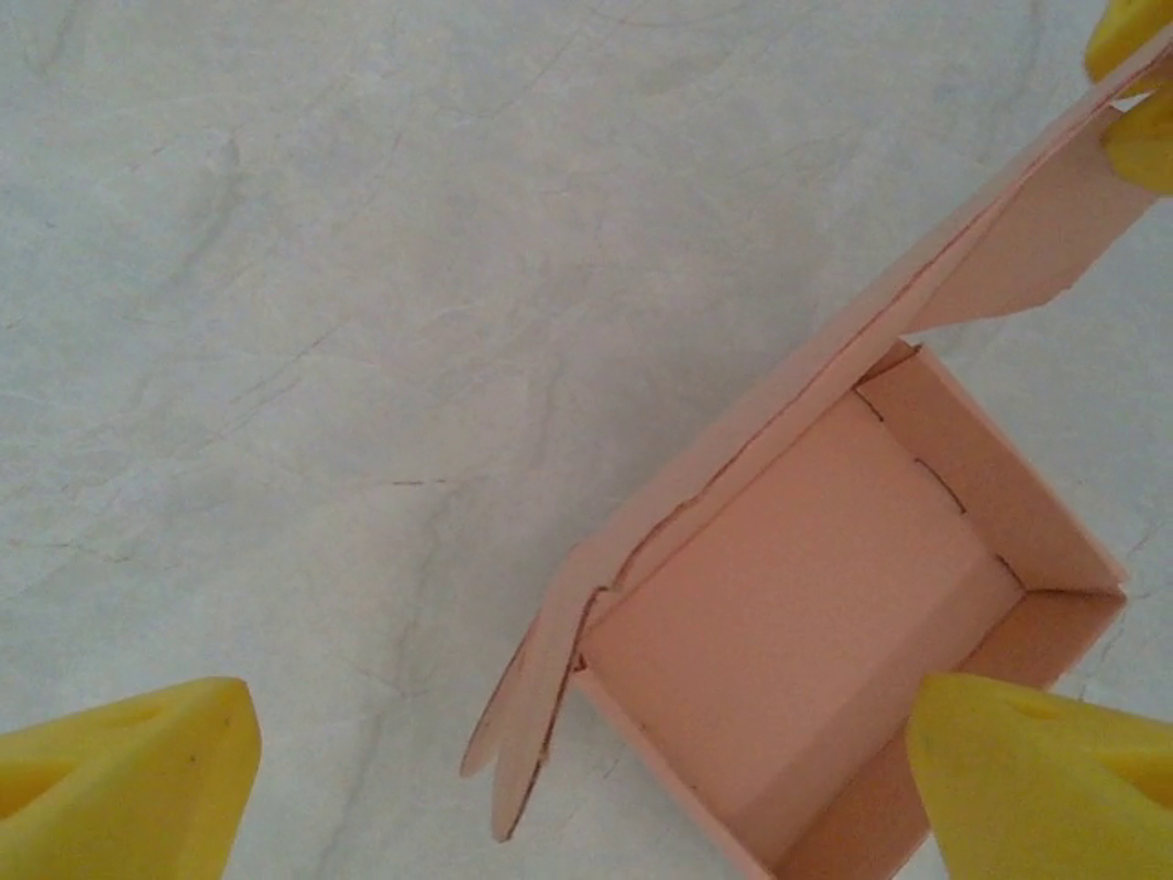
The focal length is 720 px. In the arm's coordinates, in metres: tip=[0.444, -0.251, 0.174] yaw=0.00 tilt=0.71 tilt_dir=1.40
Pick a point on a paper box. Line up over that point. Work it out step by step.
Paper box: at (853, 539)
Where the gripper would land: (514, 657)
Gap right in the image ~ 0.122 m
Gap up in the image ~ 0.039 m
Image right, in the arm's axes = (cos(yaw), sin(yaw)) = (cos(0.00), sin(0.00)) = (1.000, 0.000)
Image up, in the arm's axes = (-sin(yaw), cos(yaw)) = (0.000, 1.000)
Move = gap right * image right + gap up * image up = 0.122 * (1.000, 0.000) + 0.039 * (0.000, 1.000) = (0.122, 0.039) m
Target = tip + move = (0.444, -0.251) + (0.122, 0.039) = (0.566, -0.212) m
Length of the move = sqrt(0.122**2 + 0.039**2) = 0.128 m
Lined up already (within 0.02 m)? 0.128 >= 0.02, so no
